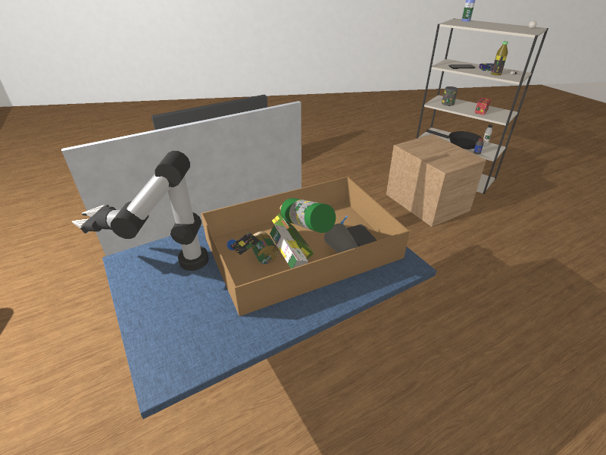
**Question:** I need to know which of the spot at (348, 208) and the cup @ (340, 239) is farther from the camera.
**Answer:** spot at (348, 208)

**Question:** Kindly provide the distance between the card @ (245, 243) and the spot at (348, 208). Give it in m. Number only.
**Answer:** 0.50

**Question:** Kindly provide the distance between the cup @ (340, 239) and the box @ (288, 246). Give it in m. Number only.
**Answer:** 0.20

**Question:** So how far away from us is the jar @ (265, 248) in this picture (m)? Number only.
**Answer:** 1.26

